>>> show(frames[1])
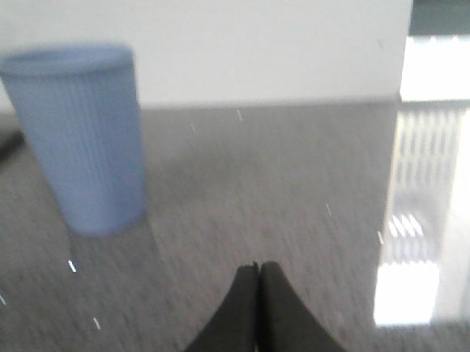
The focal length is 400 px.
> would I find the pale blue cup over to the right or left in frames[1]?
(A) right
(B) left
B
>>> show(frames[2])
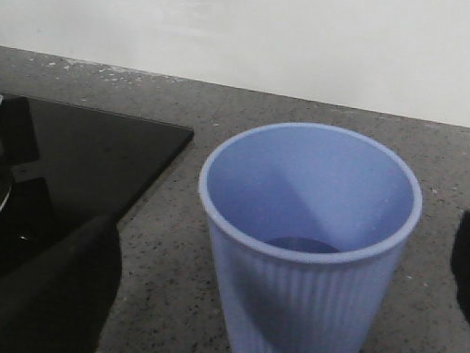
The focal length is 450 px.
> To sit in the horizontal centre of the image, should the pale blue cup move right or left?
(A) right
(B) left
B
